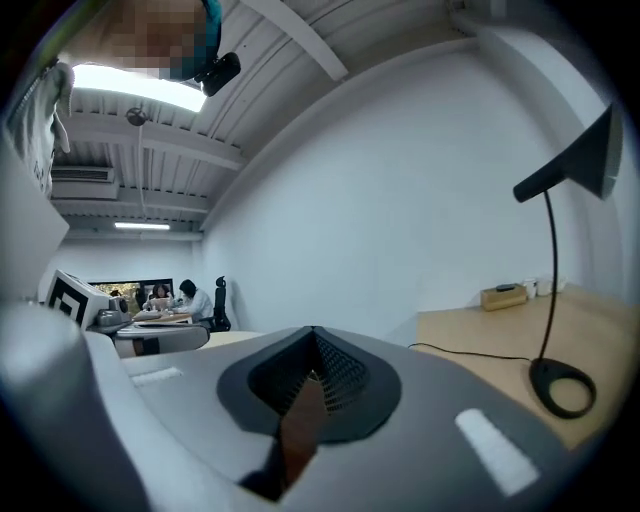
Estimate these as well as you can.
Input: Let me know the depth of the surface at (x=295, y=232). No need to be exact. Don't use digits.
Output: One hundred thirty-five centimetres
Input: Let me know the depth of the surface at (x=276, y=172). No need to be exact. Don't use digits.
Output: One hundred fifty-one centimetres
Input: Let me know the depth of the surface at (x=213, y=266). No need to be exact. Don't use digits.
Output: Two hundred seventy-four centimetres
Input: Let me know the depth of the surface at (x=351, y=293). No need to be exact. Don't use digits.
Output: One hundred four centimetres
